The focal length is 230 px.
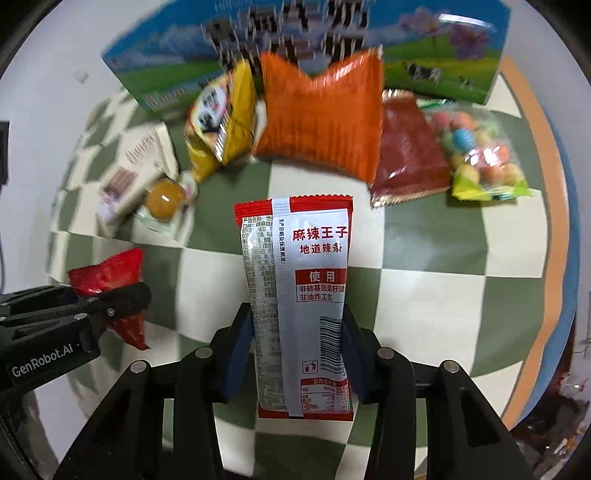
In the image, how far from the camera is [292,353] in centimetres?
10.4

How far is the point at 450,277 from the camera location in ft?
0.417

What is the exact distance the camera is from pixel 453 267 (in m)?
0.127

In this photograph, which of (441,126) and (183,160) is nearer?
(441,126)

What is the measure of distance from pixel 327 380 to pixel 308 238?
0.073 metres

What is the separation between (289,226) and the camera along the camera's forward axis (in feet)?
0.319

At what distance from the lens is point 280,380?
108 mm

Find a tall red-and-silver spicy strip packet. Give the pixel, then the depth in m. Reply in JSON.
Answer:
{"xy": [295, 295], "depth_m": 0.099}

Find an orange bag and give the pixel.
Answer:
(322, 114)

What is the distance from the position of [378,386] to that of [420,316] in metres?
0.088

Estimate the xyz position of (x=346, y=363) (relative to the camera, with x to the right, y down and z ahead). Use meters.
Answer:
(0.023, 0.048, 0.085)

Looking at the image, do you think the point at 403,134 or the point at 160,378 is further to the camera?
the point at 403,134

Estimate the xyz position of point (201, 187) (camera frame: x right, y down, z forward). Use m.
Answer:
(-0.078, -0.053, 0.179)

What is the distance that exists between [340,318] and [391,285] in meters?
0.057

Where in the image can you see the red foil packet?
[108, 275]

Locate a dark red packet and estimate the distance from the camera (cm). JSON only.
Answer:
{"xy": [409, 155], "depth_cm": 13.5}

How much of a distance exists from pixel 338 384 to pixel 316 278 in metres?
0.060

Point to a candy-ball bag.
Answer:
(481, 152)

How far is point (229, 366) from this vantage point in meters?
0.069

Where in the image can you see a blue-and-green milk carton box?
(443, 52)

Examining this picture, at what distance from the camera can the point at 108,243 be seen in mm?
193

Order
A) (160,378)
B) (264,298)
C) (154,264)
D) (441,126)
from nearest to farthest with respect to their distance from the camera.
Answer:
(160,378), (264,298), (441,126), (154,264)

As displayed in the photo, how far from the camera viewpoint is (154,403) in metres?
0.054
